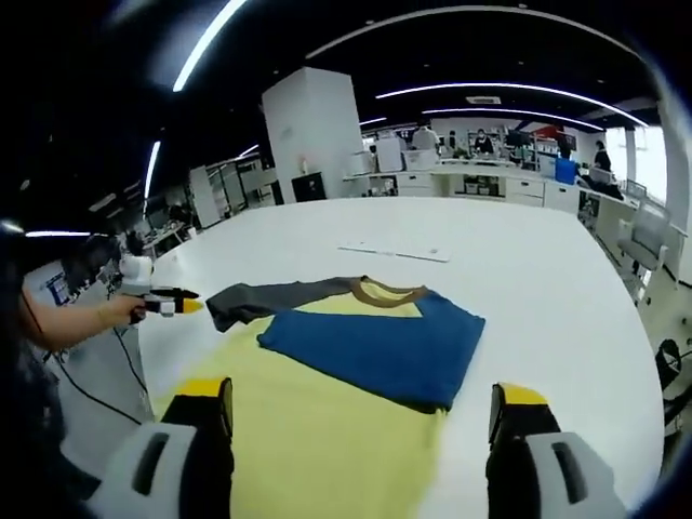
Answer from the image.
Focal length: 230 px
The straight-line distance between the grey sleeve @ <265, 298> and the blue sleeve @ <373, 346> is 26.4 cm.
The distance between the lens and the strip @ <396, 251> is 53.9 cm.
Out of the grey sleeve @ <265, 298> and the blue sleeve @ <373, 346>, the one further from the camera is the grey sleeve.
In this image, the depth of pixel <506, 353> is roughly 23.3 cm.
